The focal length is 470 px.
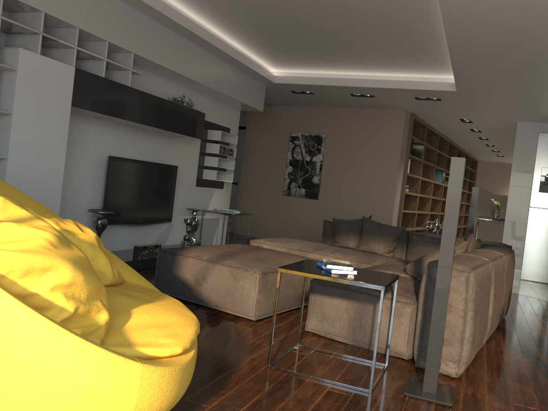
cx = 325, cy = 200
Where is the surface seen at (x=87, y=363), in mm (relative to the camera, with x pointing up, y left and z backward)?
(-448, 658, -1299)

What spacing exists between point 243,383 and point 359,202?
576 cm

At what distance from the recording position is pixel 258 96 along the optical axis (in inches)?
272

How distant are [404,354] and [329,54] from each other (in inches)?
156

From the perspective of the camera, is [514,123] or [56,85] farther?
[514,123]

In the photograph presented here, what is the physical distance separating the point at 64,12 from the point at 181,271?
7.34ft

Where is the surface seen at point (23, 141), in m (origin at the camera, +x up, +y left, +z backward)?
(0.45, 2.25, -3.50)

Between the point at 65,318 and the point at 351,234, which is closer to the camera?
the point at 65,318

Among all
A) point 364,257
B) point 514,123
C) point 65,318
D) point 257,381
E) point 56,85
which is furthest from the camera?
point 514,123

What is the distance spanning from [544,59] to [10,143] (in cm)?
457

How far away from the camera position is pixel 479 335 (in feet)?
9.67

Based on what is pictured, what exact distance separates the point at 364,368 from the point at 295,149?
20.2ft

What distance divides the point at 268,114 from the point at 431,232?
14.6 feet

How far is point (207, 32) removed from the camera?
517cm

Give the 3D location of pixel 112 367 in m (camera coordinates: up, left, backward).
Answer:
(-0.48, 0.61, -1.35)

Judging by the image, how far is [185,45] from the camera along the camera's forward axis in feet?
17.0

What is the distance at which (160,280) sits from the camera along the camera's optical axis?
381 cm

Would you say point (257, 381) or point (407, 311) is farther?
point (407, 311)

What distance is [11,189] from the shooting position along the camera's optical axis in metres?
2.31

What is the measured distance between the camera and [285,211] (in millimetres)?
8638

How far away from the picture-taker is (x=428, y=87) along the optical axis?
6169mm

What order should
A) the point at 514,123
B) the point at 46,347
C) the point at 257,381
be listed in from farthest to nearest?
the point at 514,123 → the point at 257,381 → the point at 46,347

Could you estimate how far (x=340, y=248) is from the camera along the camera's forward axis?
16.5ft
